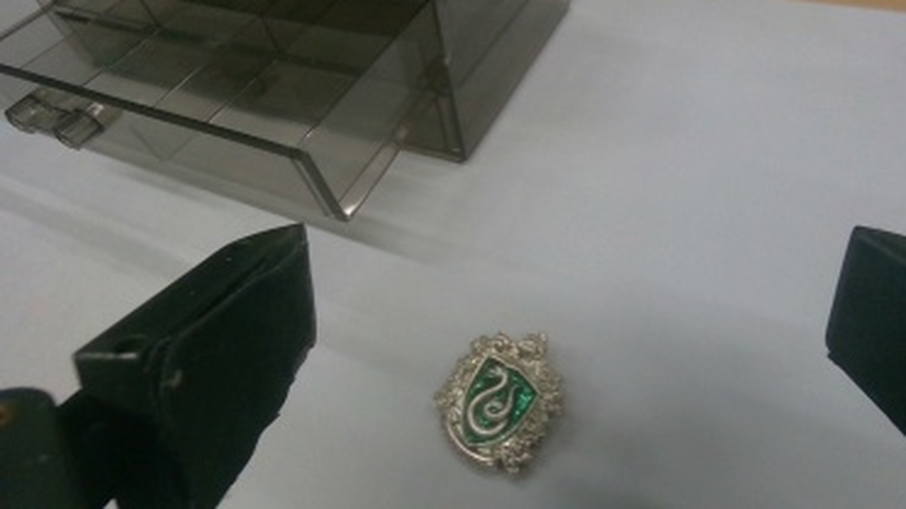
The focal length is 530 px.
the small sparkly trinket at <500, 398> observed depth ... 15 centimetres
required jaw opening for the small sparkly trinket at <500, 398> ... 3 centimetres
